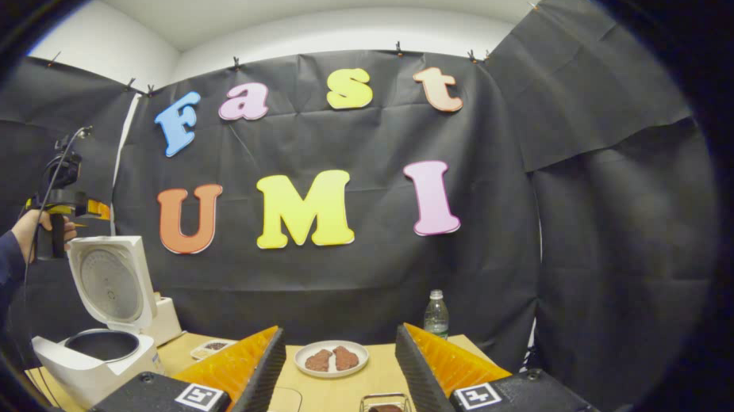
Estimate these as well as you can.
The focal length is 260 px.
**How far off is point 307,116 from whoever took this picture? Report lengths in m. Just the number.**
0.988

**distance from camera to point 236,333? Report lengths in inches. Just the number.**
28.8

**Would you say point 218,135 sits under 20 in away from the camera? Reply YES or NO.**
NO

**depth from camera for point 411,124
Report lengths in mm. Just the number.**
985

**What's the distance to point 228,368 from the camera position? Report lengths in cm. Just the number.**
7.9

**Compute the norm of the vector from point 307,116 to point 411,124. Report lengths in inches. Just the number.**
16.9

